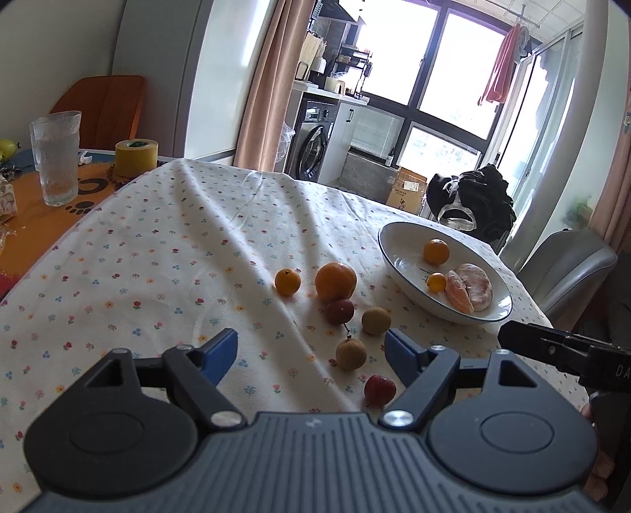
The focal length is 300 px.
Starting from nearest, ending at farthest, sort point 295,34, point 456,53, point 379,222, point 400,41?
point 379,222 → point 295,34 → point 456,53 → point 400,41

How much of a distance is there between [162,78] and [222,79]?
22.0cm

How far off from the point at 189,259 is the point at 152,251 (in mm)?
42

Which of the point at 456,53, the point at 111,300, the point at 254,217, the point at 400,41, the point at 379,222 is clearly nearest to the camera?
the point at 111,300

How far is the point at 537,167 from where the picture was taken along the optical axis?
46.07 inches

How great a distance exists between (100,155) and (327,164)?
2.056 metres

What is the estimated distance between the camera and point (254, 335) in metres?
0.230

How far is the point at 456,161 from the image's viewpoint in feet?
8.143

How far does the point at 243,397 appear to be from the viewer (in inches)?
7.19

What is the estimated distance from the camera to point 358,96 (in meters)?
2.426

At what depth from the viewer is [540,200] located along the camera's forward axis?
1018mm

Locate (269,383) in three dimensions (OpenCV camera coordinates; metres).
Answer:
(-0.031, 0.086, 0.198)

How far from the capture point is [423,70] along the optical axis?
7.085 ft

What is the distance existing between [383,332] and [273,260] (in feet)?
0.463

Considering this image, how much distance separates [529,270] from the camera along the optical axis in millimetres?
1068

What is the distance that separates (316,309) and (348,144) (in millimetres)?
2640

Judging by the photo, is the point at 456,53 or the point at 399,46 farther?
the point at 399,46

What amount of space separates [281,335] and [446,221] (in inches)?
46.89

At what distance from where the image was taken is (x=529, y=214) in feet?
3.520

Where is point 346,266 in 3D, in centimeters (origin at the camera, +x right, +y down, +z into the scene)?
(3.2, 0.3, 27.8)

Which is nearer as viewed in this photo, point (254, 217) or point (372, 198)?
point (254, 217)

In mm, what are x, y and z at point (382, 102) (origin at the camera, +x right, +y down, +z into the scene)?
(675, -1552, 2480)

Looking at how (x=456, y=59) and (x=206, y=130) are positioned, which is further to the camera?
(x=456, y=59)
